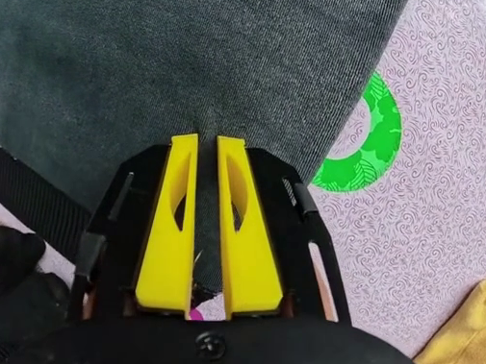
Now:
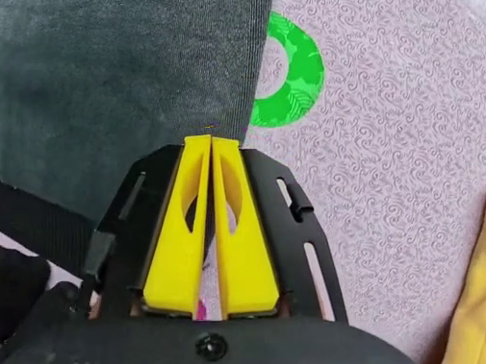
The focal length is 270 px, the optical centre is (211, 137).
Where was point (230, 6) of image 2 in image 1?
[333, 44]
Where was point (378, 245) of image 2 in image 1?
[375, 308]
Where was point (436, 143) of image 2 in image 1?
[455, 240]
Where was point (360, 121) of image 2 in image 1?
[407, 207]
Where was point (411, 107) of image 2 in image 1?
[452, 206]
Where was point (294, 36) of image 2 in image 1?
[385, 104]
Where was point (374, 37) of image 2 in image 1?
[452, 133]
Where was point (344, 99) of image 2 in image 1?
[403, 183]
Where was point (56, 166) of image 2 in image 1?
[71, 153]
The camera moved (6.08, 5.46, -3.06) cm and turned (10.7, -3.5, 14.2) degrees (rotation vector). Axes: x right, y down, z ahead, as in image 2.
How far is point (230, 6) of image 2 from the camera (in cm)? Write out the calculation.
Match in image 1: (333, 44)
Lens distortion: too large to triangulate
Depth by eye ≈ 19.7 cm
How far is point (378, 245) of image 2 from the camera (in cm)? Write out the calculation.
Match in image 1: (375, 308)
Lens distortion: too large to triangulate
Depth by eye ≈ 17.7 cm
